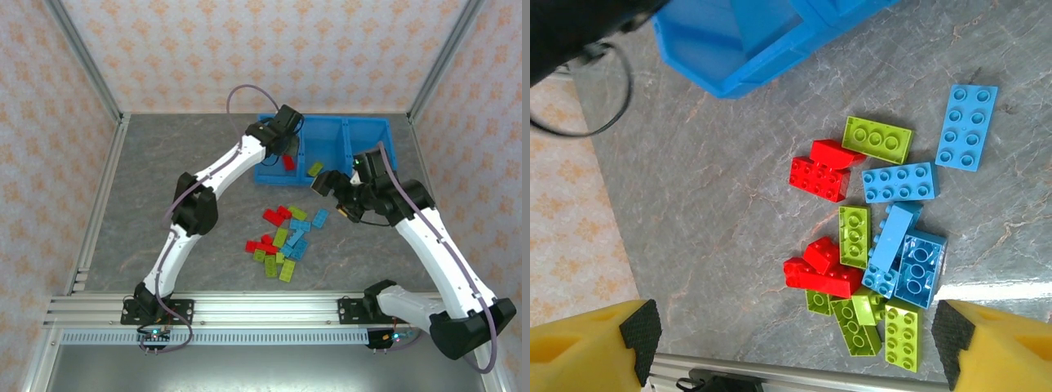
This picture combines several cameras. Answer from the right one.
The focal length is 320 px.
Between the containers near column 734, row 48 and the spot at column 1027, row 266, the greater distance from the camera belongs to the containers near column 734, row 48.
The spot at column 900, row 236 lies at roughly 27.9 cm from the camera.
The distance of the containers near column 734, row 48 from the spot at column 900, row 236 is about 28.3 cm.
